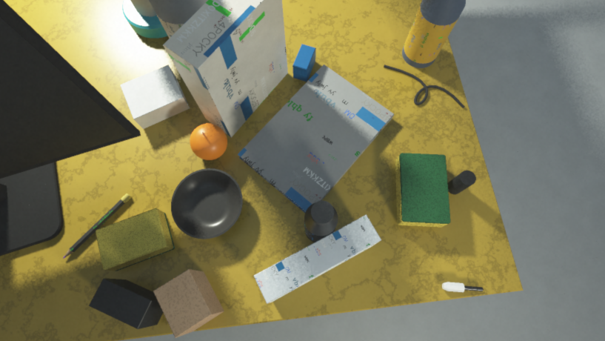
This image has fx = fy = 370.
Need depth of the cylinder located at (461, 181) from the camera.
22 in

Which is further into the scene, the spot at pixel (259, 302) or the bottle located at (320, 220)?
the spot at pixel (259, 302)

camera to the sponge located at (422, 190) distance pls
23 in

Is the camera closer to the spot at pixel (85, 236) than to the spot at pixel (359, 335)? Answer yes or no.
yes

